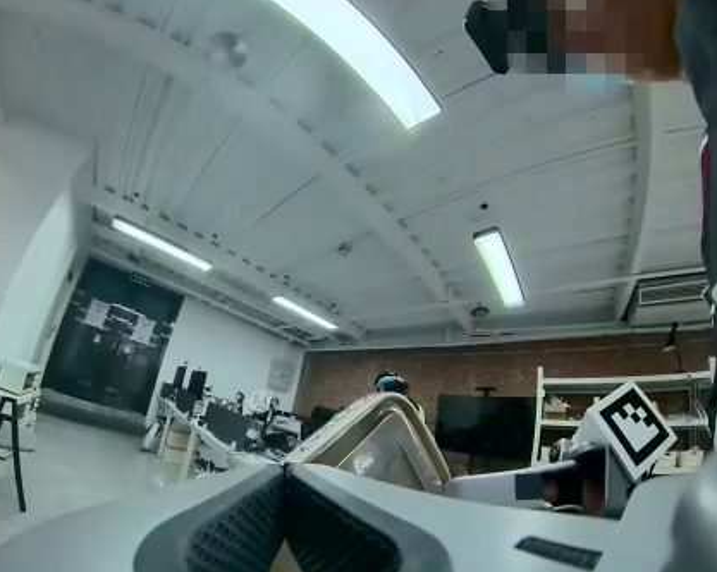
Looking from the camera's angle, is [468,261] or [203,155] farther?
[468,261]

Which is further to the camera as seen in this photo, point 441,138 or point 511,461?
point 511,461

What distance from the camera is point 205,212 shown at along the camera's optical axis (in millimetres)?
2719

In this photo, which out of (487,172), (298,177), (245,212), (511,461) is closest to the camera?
(487,172)

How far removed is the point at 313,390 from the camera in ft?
19.037

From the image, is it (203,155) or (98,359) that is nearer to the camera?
(203,155)

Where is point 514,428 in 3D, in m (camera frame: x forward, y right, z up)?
(3.192, 2.265, -1.811)

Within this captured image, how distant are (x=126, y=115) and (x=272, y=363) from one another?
504.5 centimetres

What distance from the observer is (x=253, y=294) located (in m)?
4.619

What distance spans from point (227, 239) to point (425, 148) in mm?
2541

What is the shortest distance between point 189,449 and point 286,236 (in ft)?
8.705

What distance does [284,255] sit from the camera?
3.456 m

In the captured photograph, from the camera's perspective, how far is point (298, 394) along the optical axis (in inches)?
220.45

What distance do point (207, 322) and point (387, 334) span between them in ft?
12.339

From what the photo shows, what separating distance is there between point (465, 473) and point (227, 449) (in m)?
3.472

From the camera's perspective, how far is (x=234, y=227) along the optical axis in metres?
2.968

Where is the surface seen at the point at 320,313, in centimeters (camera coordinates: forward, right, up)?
(463.3, -66.1, -48.3)

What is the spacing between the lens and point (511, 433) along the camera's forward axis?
3.181m

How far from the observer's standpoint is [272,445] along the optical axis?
159.4 centimetres

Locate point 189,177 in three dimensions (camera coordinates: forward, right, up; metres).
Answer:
(2.251, -1.607, 1.182)

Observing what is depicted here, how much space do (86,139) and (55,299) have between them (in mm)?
2387

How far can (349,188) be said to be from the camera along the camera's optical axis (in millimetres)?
2223

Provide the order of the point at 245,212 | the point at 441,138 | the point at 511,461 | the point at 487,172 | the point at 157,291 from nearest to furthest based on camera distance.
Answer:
1. the point at 441,138
2. the point at 487,172
3. the point at 245,212
4. the point at 511,461
5. the point at 157,291
